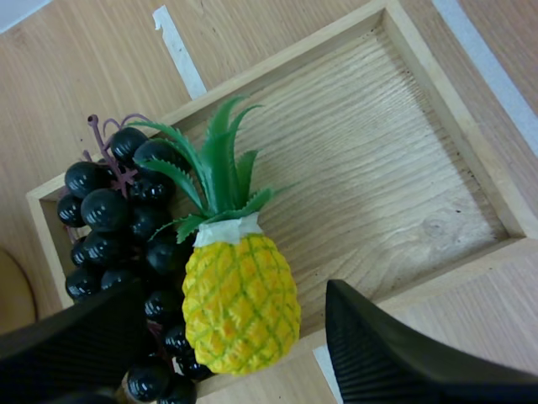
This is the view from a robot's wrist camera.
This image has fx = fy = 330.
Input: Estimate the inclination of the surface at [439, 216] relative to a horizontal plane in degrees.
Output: approximately 0°
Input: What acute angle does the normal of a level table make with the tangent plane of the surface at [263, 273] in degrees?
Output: approximately 46°
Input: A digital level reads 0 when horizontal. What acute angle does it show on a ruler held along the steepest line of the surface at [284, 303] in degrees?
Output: approximately 62°
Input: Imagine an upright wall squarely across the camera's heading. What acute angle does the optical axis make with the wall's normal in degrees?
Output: approximately 77°
